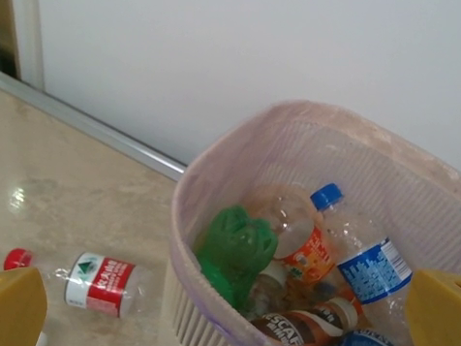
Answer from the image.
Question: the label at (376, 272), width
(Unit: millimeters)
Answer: About 53 millimeters.

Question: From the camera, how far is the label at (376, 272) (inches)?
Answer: About 13.5 inches.

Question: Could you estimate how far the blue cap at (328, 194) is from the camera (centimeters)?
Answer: About 38.7 centimeters.

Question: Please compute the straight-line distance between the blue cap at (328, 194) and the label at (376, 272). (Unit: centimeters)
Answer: About 8.5 centimeters.

